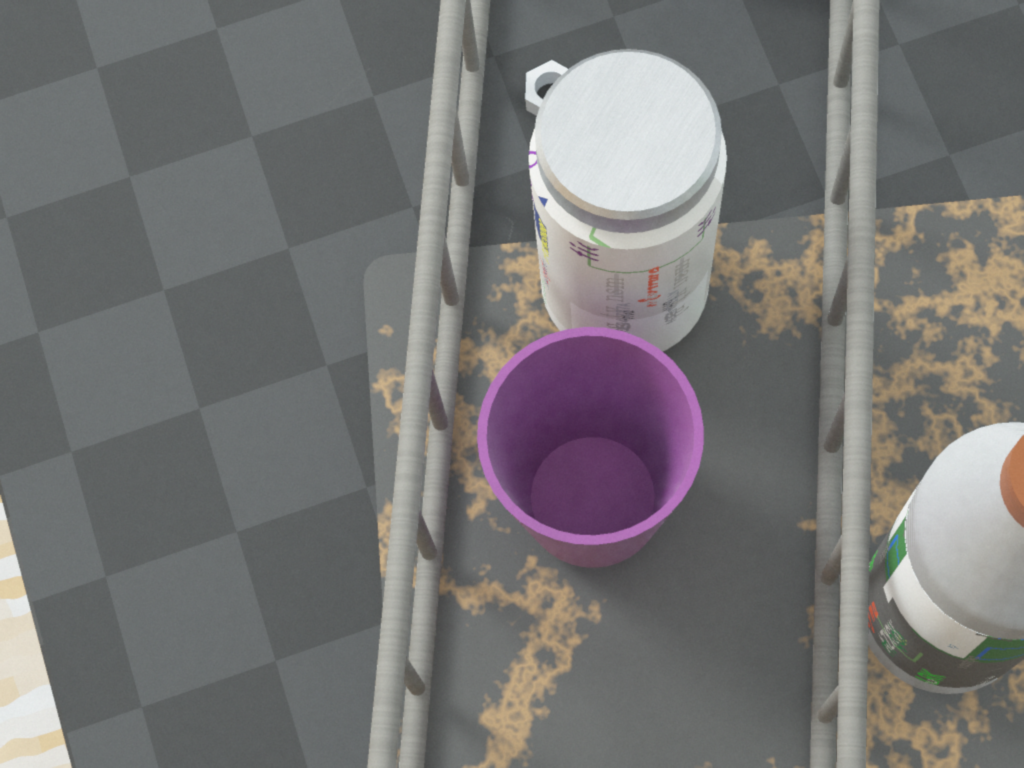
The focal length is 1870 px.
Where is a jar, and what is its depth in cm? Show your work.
Location: (627, 195)
Edge pixels: (531, 183), (719, 210)
Apparent size = √((719 - 531)² + (210 - 183)²) = 190 px
Actual size ≈ 6.0 cm
Depth = focal length × actual size / apparent size = 1870 × 6.0 / 190 = 59.1 cm
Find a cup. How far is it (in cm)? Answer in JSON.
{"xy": [590, 442], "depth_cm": 68.4}
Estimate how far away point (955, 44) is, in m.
0.732
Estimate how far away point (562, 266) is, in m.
0.624
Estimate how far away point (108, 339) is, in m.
0.713
